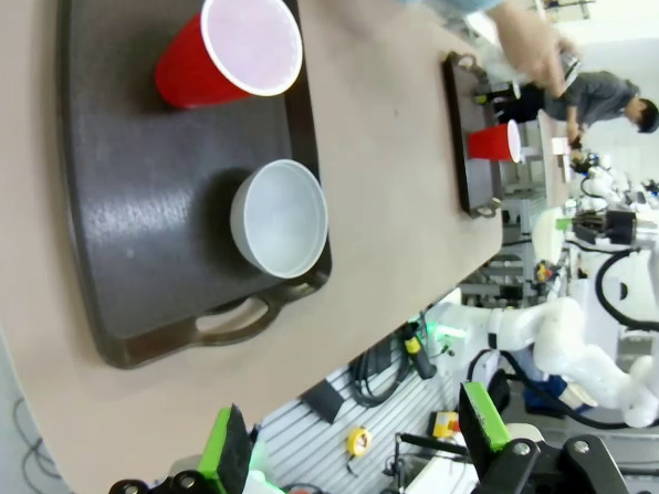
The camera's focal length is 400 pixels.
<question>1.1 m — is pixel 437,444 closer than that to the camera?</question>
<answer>Yes.</answer>
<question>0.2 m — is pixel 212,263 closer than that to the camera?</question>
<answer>No.</answer>
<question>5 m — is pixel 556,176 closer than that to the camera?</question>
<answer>Yes.</answer>
